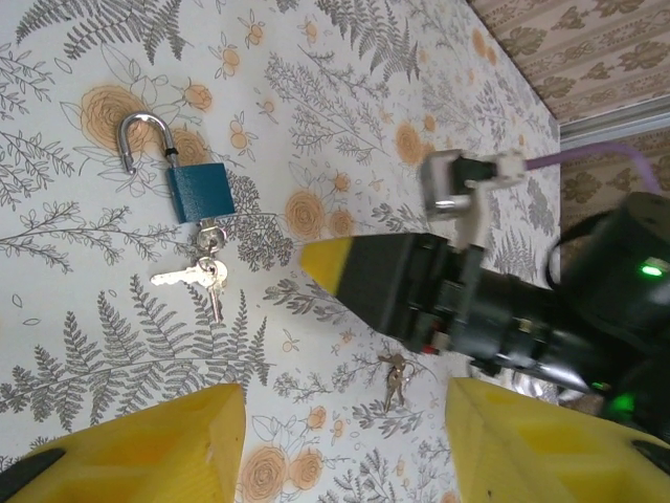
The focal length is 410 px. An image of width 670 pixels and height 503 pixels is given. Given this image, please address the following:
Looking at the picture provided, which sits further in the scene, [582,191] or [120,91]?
[582,191]

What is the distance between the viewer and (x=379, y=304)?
0.226m

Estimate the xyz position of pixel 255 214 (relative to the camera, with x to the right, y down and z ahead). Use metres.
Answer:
(-0.061, -0.028, 0.300)

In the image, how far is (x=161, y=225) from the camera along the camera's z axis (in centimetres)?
25.1

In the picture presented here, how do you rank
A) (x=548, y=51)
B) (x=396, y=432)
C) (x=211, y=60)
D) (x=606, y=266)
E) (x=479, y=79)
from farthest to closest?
(x=548, y=51) → (x=479, y=79) → (x=396, y=432) → (x=211, y=60) → (x=606, y=266)

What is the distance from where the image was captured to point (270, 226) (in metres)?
0.308

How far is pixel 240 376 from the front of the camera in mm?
281

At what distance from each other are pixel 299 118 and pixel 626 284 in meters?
0.256

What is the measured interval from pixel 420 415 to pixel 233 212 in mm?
289

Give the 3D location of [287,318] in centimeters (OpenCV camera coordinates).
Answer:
(-3.9, 5.0, 31.3)

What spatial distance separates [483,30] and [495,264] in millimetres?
348

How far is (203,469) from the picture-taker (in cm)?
6.7

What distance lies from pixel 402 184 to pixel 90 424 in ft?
1.099

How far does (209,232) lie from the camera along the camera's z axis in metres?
0.272

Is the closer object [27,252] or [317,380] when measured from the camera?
[27,252]

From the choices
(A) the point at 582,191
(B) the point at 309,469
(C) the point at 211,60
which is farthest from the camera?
(A) the point at 582,191

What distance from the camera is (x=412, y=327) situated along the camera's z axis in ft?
0.749

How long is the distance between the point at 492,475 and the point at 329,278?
0.169m

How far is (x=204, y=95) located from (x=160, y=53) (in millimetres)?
35

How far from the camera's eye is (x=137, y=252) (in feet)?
0.788

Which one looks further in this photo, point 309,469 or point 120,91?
point 309,469

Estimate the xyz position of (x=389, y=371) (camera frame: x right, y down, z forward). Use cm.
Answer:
(4.9, 11.5, 39.2)

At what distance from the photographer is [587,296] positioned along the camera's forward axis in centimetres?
21.3
